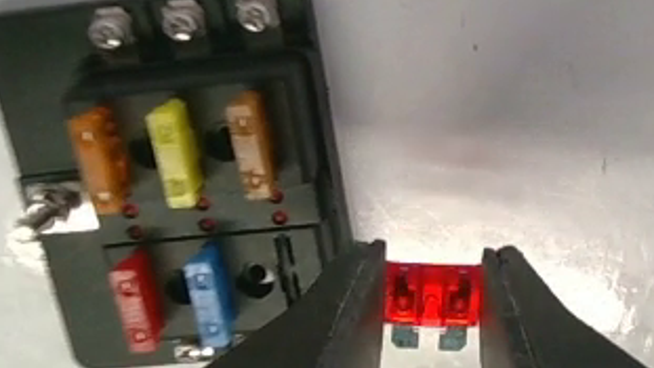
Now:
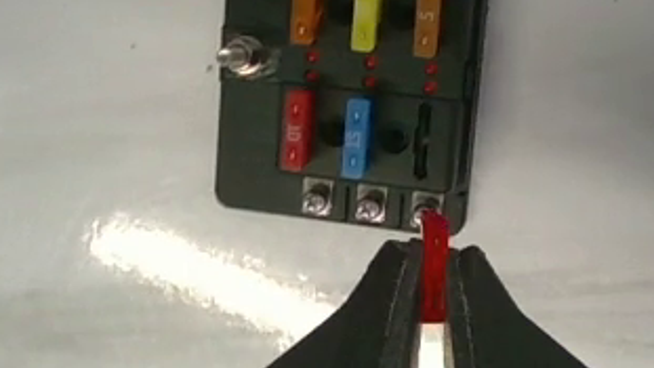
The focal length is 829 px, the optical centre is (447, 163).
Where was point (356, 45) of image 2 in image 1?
[173, 201]
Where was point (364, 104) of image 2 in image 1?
[207, 259]
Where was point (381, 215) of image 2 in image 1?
hidden
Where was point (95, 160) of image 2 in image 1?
out of view
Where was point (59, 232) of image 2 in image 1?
out of view
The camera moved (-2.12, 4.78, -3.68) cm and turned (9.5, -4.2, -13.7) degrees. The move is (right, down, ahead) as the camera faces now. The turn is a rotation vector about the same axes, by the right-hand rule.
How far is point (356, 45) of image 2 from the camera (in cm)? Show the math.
Same point in image 1: (173, 201)
Lens distortion: small
With the camera's turn undone = (173, 201) rotated by (-9.5, 4.2, 13.7) degrees = (217, 278)
Parallax in y = 278 - 45 = 233 px
Pixels from centre = 278 - 163 = 115 px
Depth = (focal length · move down - pixels from centre · move ahead) / parallax = (829 · 4.78 - 115 · (-3.68)) / 233 = (3962.62 - (-423.2)) / 233 = 4385.82 / 233 = 18.8 cm
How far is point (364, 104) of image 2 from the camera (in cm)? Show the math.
Same point in image 1: (207, 259)
Lens distortion: small
With the camera's turn undone = (207, 259) rotated by (-9.5, 4.2, 13.7) degrees = (233, 344)
Parallax in y = 344 - 104 = 240 px
Pixels from centre = 344 - 163 = 181 px
Depth = (focal length · move down - pixels from centre · move ahead) / parallax = (829 · 4.78 - 181 · (-3.68)) / 240 = (3962.62 - (-666.08)) / 240 = 4628.7 / 240 = 19.3 cm
